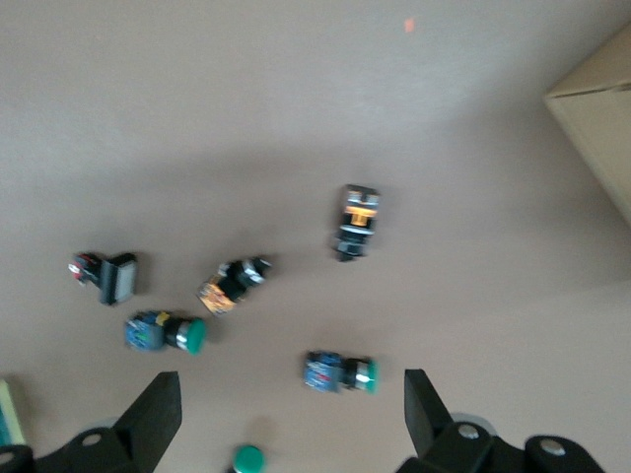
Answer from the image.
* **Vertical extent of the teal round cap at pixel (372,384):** 3cm
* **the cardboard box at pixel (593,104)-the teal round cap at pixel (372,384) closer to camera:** The cardboard box
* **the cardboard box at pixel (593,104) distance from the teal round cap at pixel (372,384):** 34cm
